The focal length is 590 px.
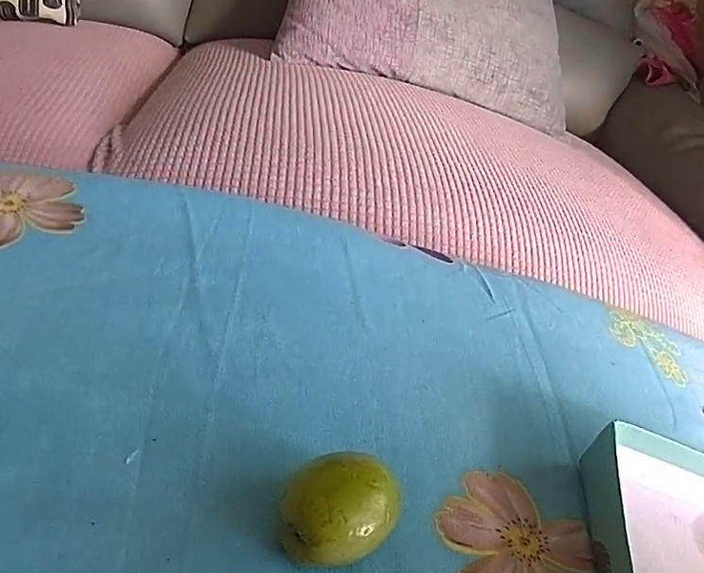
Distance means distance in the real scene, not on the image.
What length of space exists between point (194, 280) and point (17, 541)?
0.159m

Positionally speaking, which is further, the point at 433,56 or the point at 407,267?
the point at 433,56

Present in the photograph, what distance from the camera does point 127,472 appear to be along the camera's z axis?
0.188 metres

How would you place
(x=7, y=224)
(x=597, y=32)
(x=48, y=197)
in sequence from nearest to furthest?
(x=7, y=224) < (x=48, y=197) < (x=597, y=32)

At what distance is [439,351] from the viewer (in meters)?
0.303

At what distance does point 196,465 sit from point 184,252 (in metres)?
0.133

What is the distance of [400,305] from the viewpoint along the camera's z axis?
0.324m

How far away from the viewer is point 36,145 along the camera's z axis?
40.8cm

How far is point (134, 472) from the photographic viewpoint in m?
0.189

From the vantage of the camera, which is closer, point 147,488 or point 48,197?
point 147,488

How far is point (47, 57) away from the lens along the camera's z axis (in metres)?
0.544

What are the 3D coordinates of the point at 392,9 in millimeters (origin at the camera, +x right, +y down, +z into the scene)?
(69, -354, 689)

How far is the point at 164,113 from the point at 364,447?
385 millimetres

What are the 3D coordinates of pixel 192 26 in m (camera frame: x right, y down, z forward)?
(-0.220, -0.421, 0.841)

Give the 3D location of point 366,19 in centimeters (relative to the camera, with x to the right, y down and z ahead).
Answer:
(3.6, -33.5, 68.4)

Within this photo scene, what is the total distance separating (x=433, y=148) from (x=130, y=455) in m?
0.430

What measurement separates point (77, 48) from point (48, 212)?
1.389ft

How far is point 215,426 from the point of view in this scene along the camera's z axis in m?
0.218

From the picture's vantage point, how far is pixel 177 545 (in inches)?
6.79

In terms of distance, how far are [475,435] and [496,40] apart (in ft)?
2.044

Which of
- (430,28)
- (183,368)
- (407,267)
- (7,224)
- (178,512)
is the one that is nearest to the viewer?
(178,512)

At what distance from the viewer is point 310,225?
357 millimetres

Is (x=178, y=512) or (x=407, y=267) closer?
(x=178, y=512)
